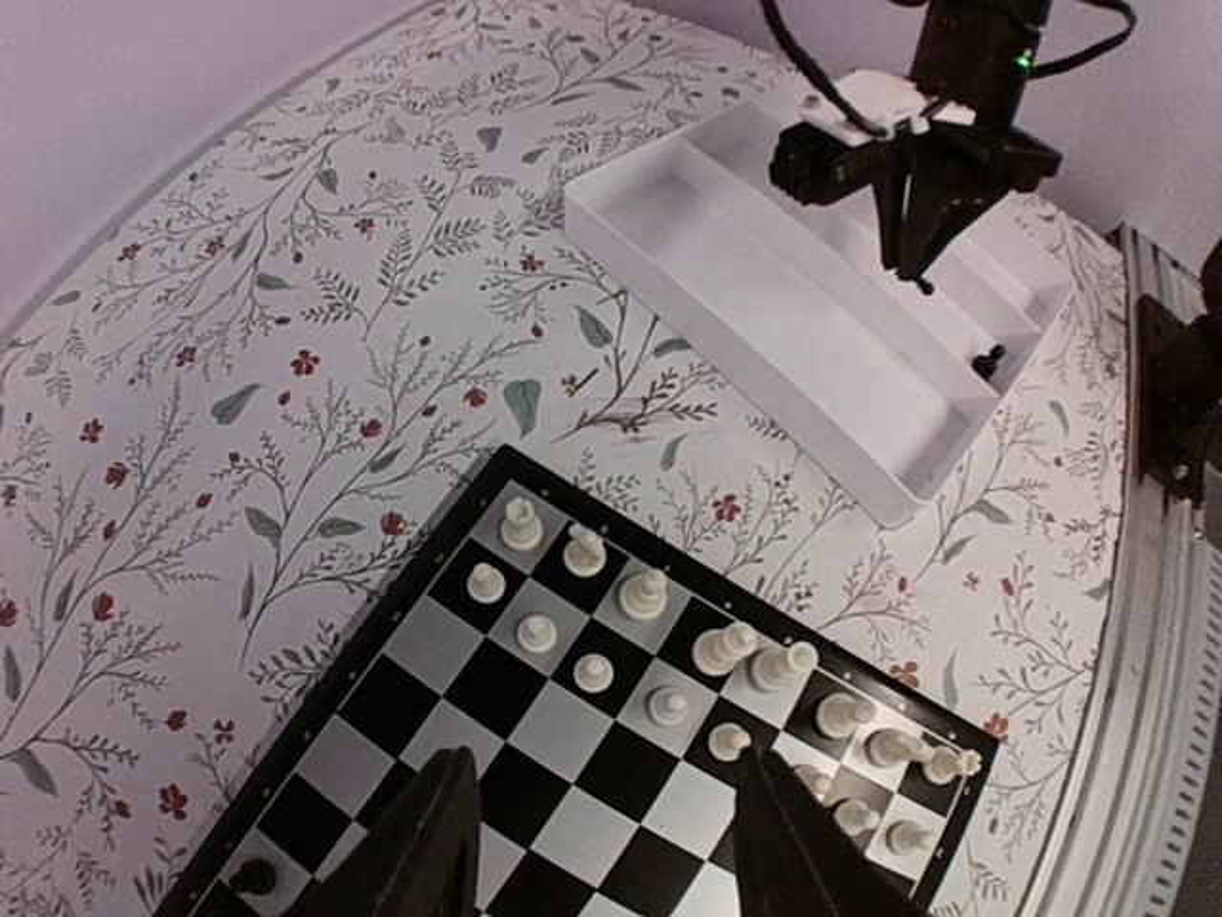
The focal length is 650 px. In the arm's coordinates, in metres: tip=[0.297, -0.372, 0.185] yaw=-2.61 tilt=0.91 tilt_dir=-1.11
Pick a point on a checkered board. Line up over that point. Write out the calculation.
Checkered board: pixel (608, 807)
Going straight down, the gripper lands at: (568, 763)
Error right in the image ≈ 0.016 m
Error up in the image ≈ -0.018 m
Image right, in the arm's axes = (cos(yaw), sin(yaw)) = (cos(-2.61), sin(-2.61)) = (-0.862, -0.507)
Image up, in the arm's axes = (-sin(yaw), cos(yaw)) = (0.507, -0.862)
Move = error right * image right + error up * image up = 0.016 * (-0.862, -0.507) + (-0.018) * (0.507, -0.862) = (-0.023, 0.007) m
Goal = tip + move = (0.297, -0.372) + (-0.023, 0.007) = (0.274, -0.365) m
Length of the move = sqrt((-0.023)^2 + 0.007^2) = 0.024 m
Lined up before the move (within 0.02 m)? 0.024 >= 0.02, so no
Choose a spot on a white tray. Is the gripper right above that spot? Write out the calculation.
White tray: pixel (778, 291)
Going straight down, the gripper lands at: (568, 763)
Error right in the image ≈ 0.120 m
Error up in the image ≈ 0.259 m
Image right, in the arm's axes = (cos(yaw), sin(yaw)) = (cos(-2.61), sin(-2.61)) = (-0.862, -0.507)
Image up, in the arm's axes = (-sin(yaw), cos(yaw)) = (0.507, -0.862)
Move = error right * image right + error up * image up = 0.120 * (-0.862, -0.507) + 0.259 * (0.507, -0.862) = (0.028, -0.284) m
Goal = tip + move = (0.297, -0.372) + (0.028, -0.284) = (0.325, -0.656) m
Length of the move = sqrt(0.028^2 + (-0.284)^2) = 0.285 m
Lined up (within 0.02 m)? 0.285 >= 0.02, so no
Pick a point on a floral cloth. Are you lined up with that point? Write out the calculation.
Floral cloth: pixel (354, 304)
Going straight down, the gripper lands at: (568, 763)
Error right in the image ≈ -0.129 m
Error up in the image ≈ 0.235 m
Image right, in the arm's axes = (cos(yaw), sin(yaw)) = (cos(-2.61), sin(-2.61)) = (-0.862, -0.507)
Image up, in the arm's axes = (-sin(yaw), cos(yaw)) = (0.507, -0.862)
Move = error right * image right + error up * image up = -0.129 * (-0.862, -0.507) + 0.235 * (0.507, -0.862) = (0.230, -0.137) m
Goal = tip + move = (0.297, -0.372) + (0.230, -0.137) = (0.527, -0.509) m
Length of the move = sqrt(0.230^2 + (-0.137)^2) = 0.268 m
Lined up (within 0.02 m)? 0.268 >= 0.02, so no
